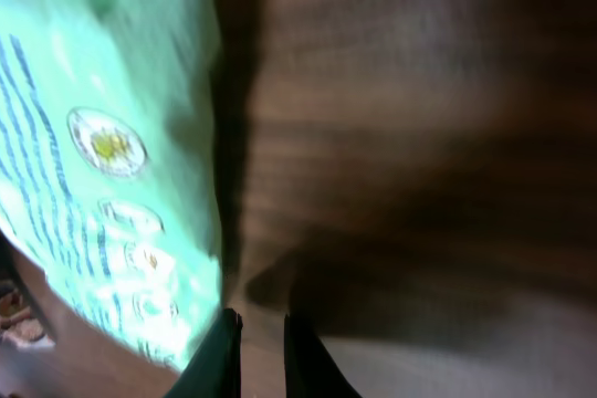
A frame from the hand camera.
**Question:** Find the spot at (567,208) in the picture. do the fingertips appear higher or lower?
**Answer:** lower

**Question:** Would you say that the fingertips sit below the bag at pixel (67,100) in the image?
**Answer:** yes

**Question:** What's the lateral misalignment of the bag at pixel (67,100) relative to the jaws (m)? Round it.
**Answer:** 0.04 meters to the left

